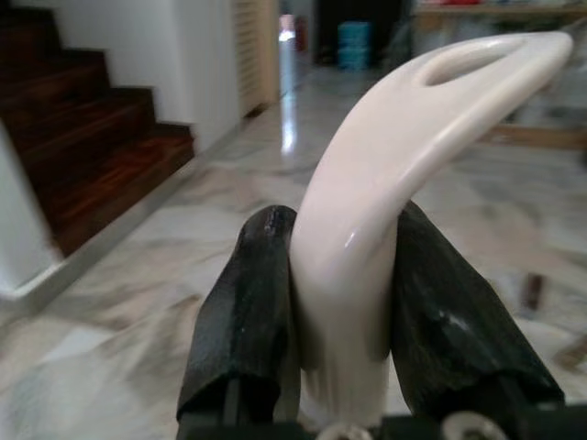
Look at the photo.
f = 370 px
State how much farther from the camera the spot at <129, 384> is than the spot at <506, 423>.
31.6 inches
State how much farther from the camera the spot at <33, 270> is than the spot at <314, 262>.
38.5 inches
State how much farther from the camera the spot at <180, 311> is than the spot at <158, 395>.
7.8 inches
